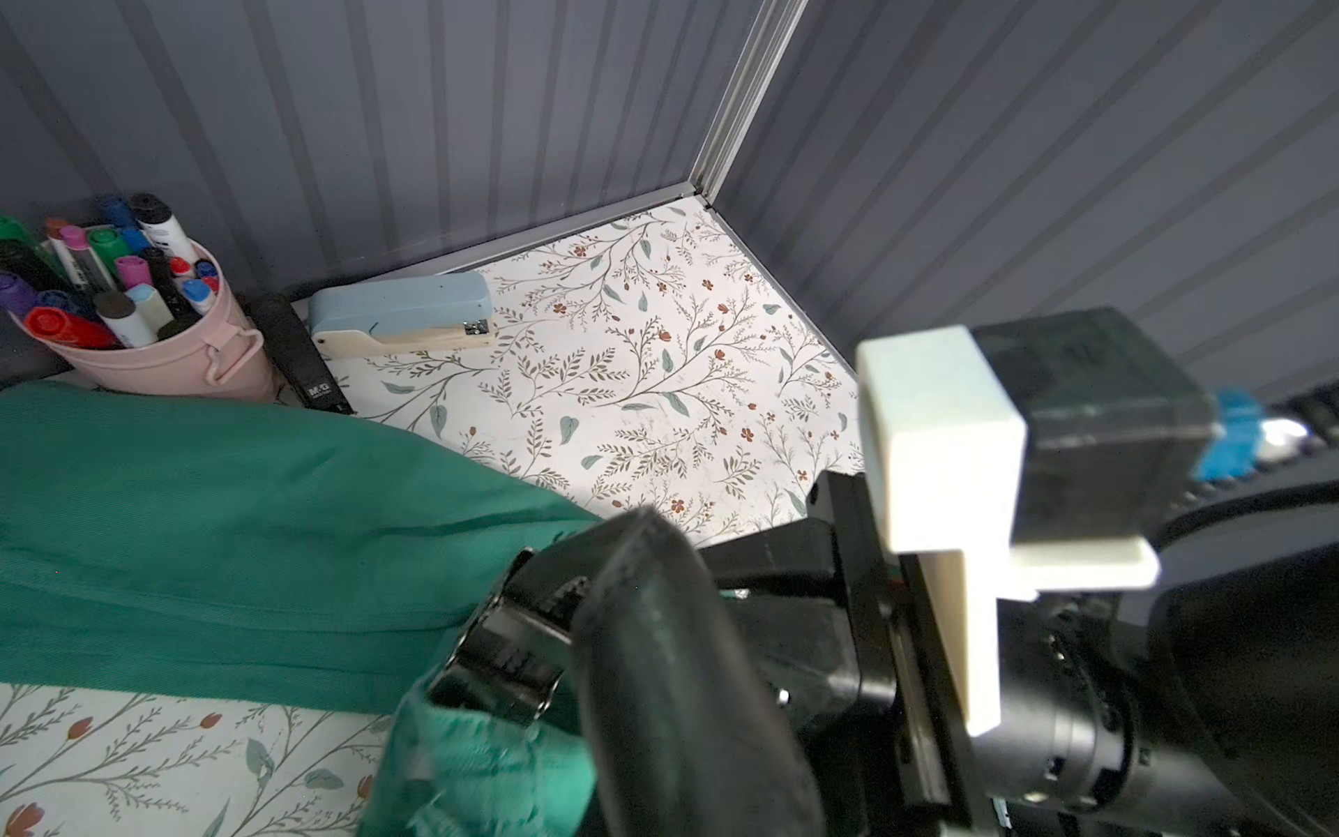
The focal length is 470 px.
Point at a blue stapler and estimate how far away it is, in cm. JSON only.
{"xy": [415, 312], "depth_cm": 41.7}
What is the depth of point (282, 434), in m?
0.34
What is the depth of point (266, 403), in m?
0.37
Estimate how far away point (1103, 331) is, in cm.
7.8
